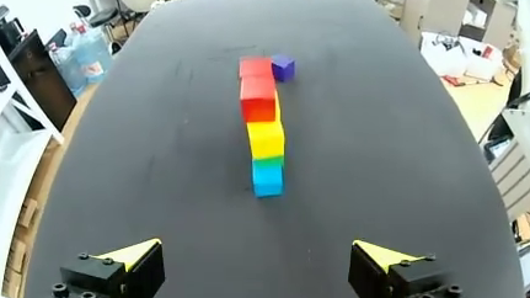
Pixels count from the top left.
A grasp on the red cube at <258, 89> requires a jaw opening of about 0.029 meters.
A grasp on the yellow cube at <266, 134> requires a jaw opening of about 0.030 meters.
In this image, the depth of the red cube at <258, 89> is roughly 0.219 meters.
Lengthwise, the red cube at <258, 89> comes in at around 0.040 meters.
